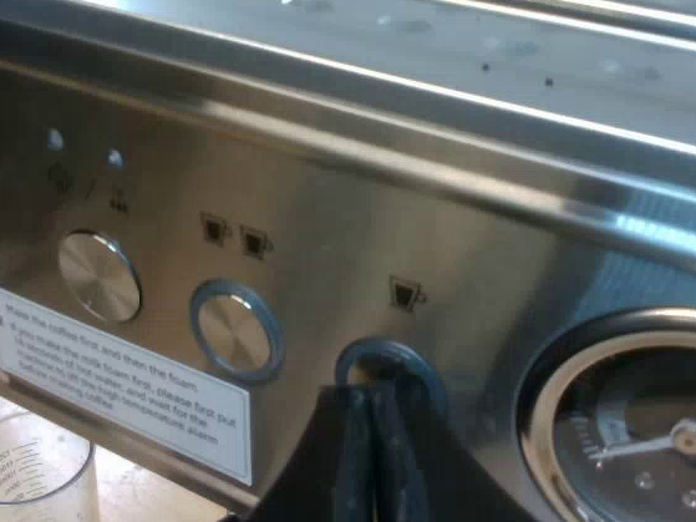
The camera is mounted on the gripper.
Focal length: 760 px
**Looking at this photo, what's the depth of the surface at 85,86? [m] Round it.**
about 0.13 meters

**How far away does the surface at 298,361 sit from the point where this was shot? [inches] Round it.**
about 5 inches

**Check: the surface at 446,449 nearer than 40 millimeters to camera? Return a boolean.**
false

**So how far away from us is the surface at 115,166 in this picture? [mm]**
about 130 millimeters

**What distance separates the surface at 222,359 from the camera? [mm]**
about 140 millimeters

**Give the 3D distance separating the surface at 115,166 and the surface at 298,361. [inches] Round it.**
about 2 inches

